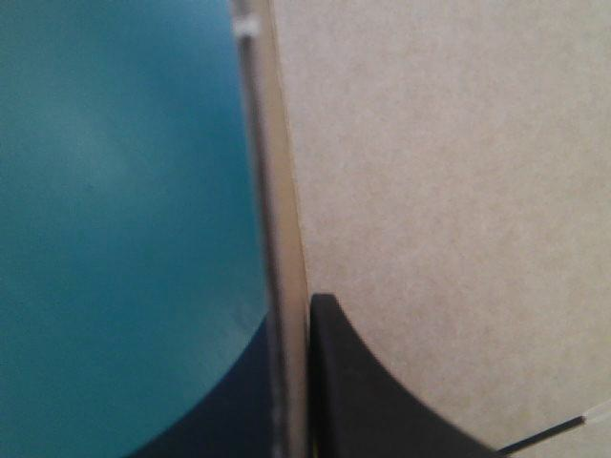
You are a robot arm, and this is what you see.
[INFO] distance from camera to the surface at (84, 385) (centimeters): 27.5
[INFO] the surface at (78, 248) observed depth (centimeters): 26.7
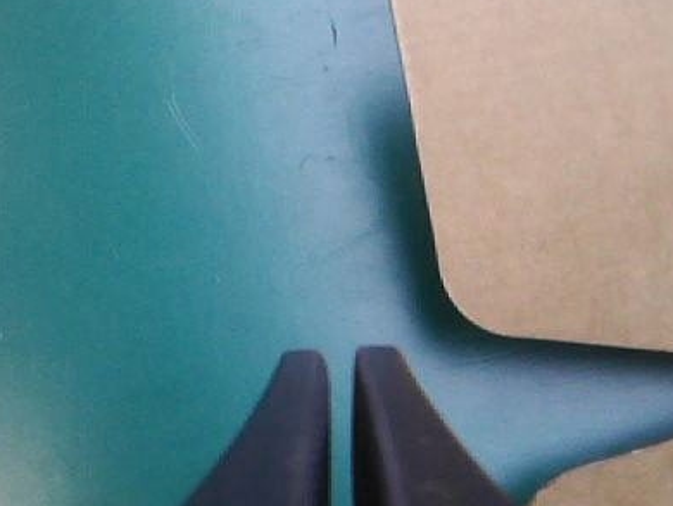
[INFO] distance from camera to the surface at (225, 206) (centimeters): 25.1
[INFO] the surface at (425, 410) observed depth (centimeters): 9.9
